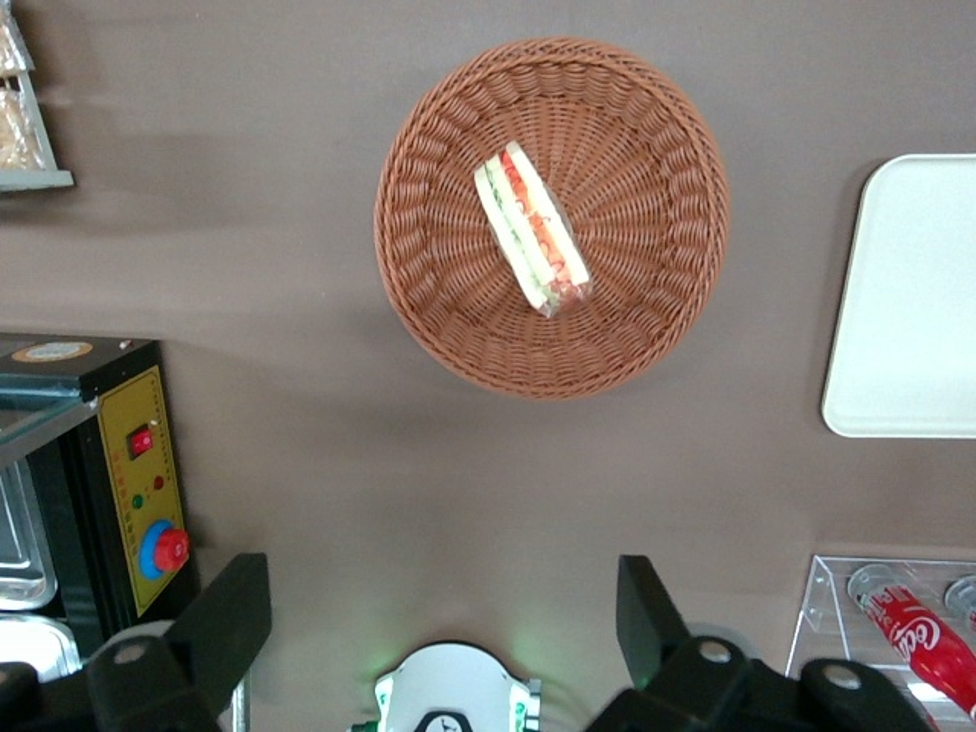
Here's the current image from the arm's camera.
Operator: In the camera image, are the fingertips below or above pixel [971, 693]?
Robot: In the camera image, the fingertips are above pixel [971, 693].
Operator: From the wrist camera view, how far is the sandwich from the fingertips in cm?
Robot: 33.7 cm.
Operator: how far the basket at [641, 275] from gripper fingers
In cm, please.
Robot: About 43.1 cm straight-line.
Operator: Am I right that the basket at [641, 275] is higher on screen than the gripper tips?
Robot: Yes.
